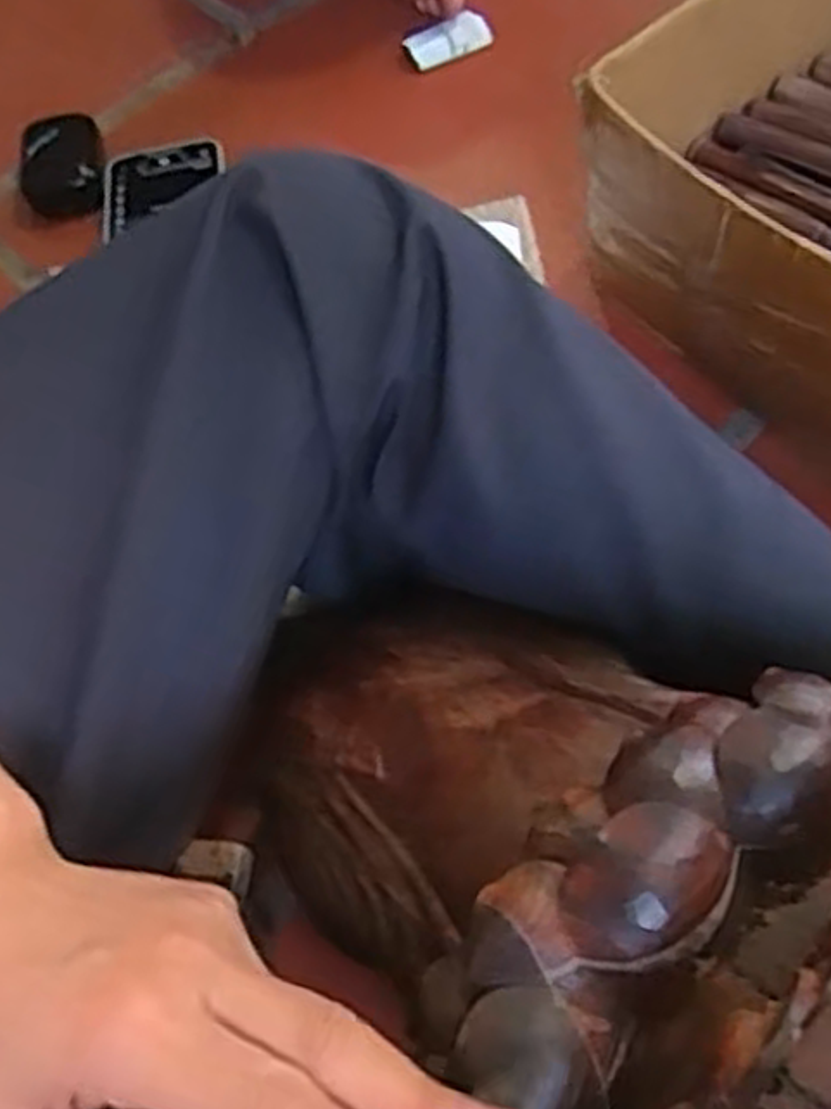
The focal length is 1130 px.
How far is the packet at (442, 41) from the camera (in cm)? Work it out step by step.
Opposite edges: (408, 58), (489, 24)
Actual span ≈ 6.5 cm
Span in the image = √((489 − 408)² + (58 − 24)²) = 88 px
Depth = focal length × actual span / span in the image = 1130 × 6.5 / 88 = 83.5 cm
